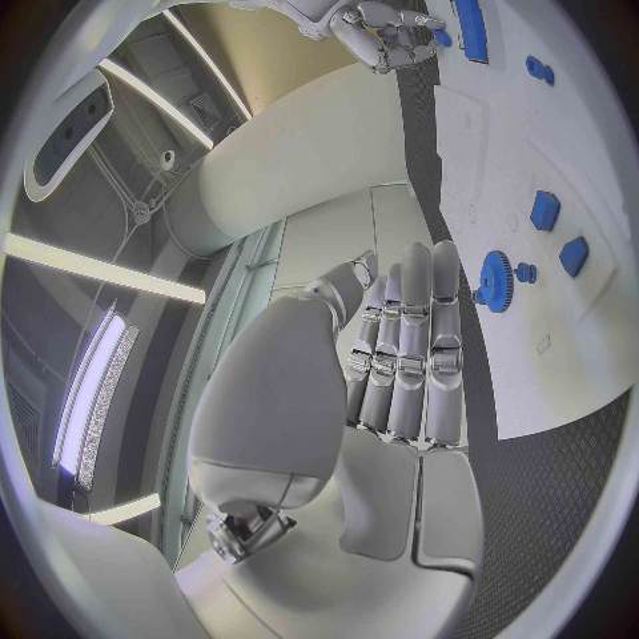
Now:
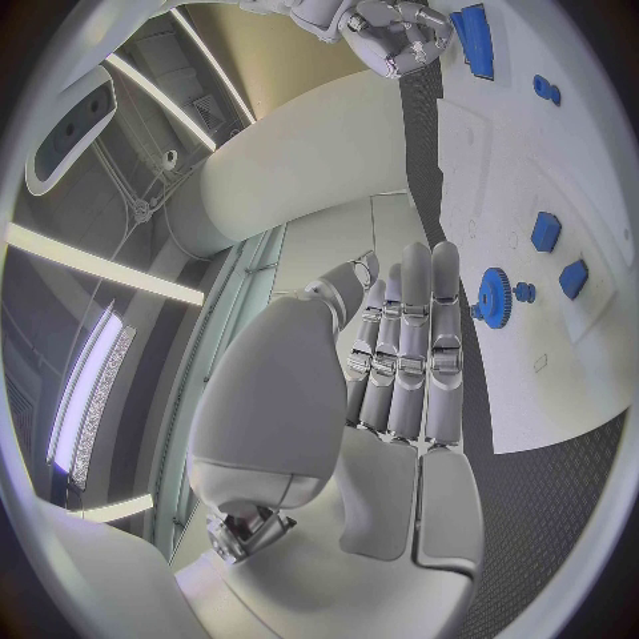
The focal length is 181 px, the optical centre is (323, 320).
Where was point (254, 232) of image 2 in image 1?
[254, 228]
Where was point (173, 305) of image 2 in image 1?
[176, 305]
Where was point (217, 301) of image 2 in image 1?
[219, 299]
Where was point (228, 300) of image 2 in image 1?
[230, 297]
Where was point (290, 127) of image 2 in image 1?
[287, 121]
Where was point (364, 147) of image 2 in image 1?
[362, 138]
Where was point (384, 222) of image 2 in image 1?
[384, 214]
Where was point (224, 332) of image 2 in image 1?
[226, 329]
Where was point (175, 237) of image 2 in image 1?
[175, 237]
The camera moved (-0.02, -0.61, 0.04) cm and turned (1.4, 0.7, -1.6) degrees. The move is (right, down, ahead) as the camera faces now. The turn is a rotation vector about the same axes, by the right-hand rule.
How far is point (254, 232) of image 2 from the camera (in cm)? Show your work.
Match in image 1: (254, 228)
Lens distortion: too large to triangulate
Depth by eye ≈ 133.3 cm
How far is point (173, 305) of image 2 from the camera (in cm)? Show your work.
Match in image 1: (176, 305)
Lens distortion: too large to triangulate
Depth by eye ≈ 130.7 cm
